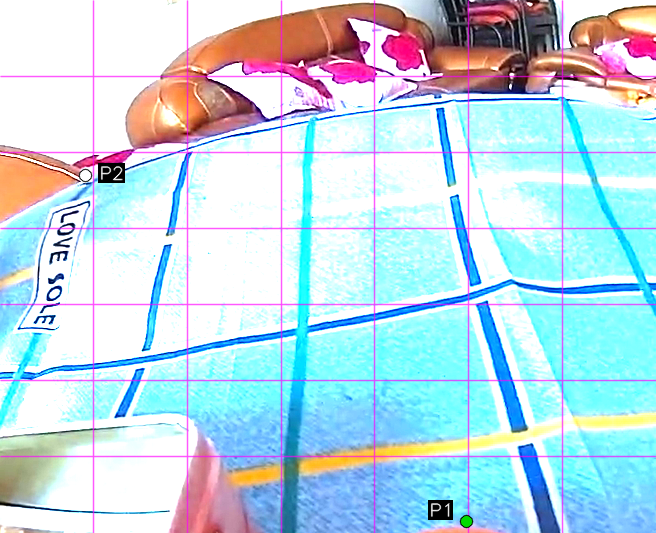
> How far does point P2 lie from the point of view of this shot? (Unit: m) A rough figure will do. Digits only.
1.0
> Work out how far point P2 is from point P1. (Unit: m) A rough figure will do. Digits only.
1.1
